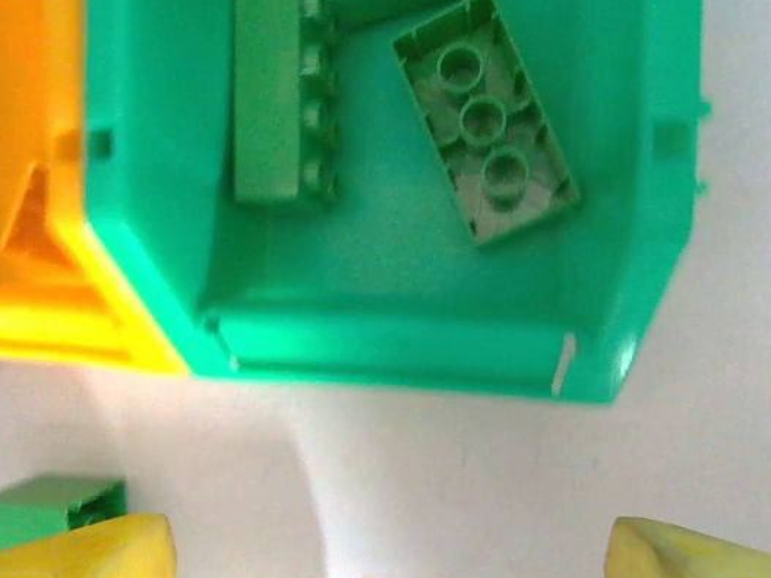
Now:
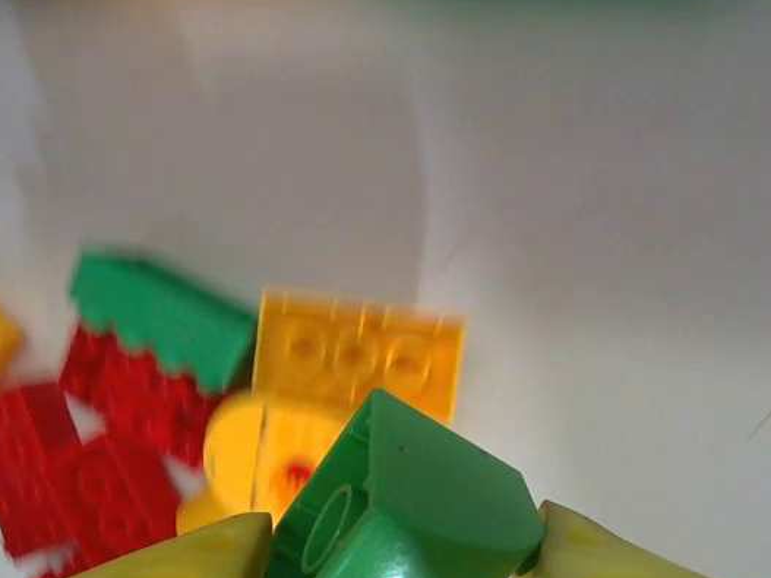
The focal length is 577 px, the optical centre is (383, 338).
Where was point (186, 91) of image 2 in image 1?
[95, 435]
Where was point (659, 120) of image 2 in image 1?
[523, 478]
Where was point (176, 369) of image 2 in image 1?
out of view
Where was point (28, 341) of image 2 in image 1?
out of view
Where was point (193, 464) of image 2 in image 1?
out of view
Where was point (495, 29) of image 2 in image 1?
[369, 392]
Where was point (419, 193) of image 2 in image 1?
[316, 537]
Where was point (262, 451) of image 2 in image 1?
out of view
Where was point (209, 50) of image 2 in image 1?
[112, 399]
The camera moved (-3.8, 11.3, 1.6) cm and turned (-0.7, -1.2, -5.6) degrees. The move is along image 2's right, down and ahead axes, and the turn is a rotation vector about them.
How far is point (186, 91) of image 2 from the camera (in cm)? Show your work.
Match in image 1: (95, 435)
Lens distortion: small
Corrected for the turn = (95, 435) rotated by (0.7, 1.2, 5.6) degrees = (103, 399)
Parallax in y = 399 - 91 = 308 px
Pixels from centre = 399 - 338 = 61 px
Depth = (focal length × move down - pixels from centre × move ahead) / parallax = (577 × 11.3 - 61 × 1.6) / 308 = (6520.1 - 97.6) / 308 = 6422.5 / 308 = 20.9 cm
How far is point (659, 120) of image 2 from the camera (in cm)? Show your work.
Match in image 1: (523, 478)
Lens distortion: small
Corrected for the turn = (523, 478) rotated by (0.7, 1.2, 5.6) degrees = (521, 485)
Parallax in y = 485 - 120 = 365 px
Pixels from centre = 485 - 338 = 147 px
Depth = (focal length × move down - pixels from centre × move ahead) / parallax = (577 × 11.3 - 147 × 1.6) / 365 = (6520.1 - 235.2) / 365 = 6284.9 / 365 = 17.2 cm
